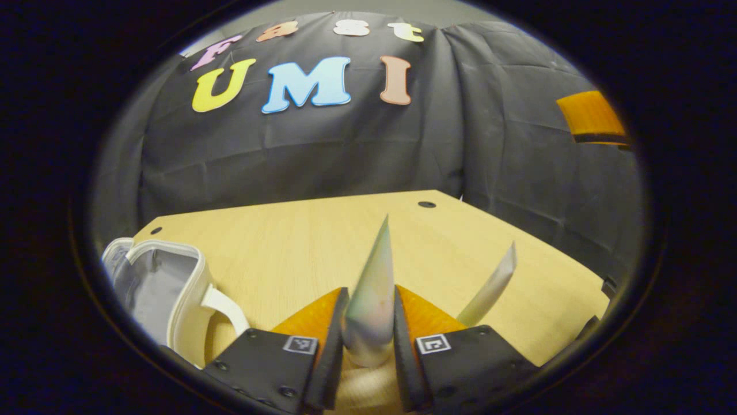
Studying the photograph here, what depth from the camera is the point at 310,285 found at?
222mm

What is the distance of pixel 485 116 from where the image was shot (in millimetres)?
715

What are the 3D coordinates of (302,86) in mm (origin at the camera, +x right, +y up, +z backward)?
(-311, 677, -632)

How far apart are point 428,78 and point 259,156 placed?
996 millimetres

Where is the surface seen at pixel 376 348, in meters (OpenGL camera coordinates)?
(0.005, -0.096, -0.086)

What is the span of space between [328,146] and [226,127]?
21.63 inches

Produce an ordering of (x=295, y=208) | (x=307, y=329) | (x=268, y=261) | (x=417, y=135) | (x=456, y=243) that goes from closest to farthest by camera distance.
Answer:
(x=307, y=329) → (x=268, y=261) → (x=456, y=243) → (x=295, y=208) → (x=417, y=135)

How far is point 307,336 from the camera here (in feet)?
0.233

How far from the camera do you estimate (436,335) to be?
0.209 feet

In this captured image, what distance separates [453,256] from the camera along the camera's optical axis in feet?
0.913

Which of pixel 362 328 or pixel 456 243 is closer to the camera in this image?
pixel 362 328

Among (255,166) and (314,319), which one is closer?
(314,319)

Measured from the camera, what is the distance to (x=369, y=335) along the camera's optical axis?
8.6 centimetres

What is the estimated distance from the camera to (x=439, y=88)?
2.451 ft

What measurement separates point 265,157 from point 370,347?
87.6 centimetres

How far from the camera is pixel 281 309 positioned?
0.179 meters

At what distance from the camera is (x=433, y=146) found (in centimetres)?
89.9

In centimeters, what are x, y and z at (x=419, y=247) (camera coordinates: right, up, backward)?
(8.9, -6.9, -30.8)

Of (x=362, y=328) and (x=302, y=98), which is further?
(x=302, y=98)

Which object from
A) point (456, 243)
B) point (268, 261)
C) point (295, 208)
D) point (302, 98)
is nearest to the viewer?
point (268, 261)

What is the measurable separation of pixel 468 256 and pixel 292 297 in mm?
279

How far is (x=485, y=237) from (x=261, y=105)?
3.352 ft

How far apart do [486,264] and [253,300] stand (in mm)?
359
